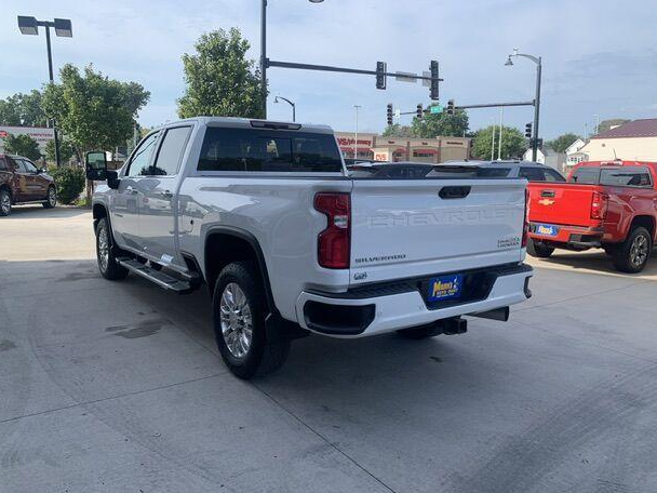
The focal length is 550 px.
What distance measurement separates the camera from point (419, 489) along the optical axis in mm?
2933

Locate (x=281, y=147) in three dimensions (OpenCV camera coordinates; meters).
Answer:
(-0.48, -1.02, 5.65)

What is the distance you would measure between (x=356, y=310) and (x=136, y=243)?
392 cm

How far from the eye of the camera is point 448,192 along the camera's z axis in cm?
380

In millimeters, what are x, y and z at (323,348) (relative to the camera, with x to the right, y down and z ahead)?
(-46, 955, 5142)

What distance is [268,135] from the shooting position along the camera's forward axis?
555 centimetres

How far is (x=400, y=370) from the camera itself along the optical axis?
466cm

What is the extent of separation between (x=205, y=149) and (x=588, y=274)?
6840mm

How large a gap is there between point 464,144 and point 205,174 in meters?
77.7

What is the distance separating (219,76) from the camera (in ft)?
67.5

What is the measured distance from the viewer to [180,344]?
5.12 m

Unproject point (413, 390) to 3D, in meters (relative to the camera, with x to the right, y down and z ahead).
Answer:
(0.65, 1.11, 4.24)

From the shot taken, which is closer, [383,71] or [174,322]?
[174,322]

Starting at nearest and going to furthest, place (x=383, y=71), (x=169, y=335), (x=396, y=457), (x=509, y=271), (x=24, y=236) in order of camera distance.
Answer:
(x=396, y=457) → (x=509, y=271) → (x=169, y=335) → (x=24, y=236) → (x=383, y=71)

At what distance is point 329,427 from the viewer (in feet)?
11.8

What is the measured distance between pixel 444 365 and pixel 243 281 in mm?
1958

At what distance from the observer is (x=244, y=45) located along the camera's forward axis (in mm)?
21267

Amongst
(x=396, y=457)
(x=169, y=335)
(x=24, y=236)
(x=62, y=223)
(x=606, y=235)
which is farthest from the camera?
(x=62, y=223)

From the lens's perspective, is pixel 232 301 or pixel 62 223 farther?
pixel 62 223

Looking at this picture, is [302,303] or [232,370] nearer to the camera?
[302,303]

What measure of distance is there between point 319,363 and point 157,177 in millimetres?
2608

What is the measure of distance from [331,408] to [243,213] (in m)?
1.52

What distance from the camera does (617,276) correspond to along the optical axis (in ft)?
29.5
